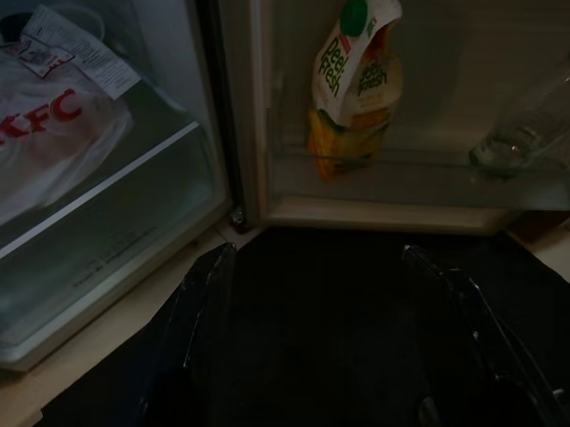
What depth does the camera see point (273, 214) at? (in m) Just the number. 0.579
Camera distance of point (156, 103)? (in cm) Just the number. 47.6
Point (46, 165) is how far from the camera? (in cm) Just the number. 39.5
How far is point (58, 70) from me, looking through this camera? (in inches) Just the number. 15.1
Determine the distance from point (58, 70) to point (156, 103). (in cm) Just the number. 11.6
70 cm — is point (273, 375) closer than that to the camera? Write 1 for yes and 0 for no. 1
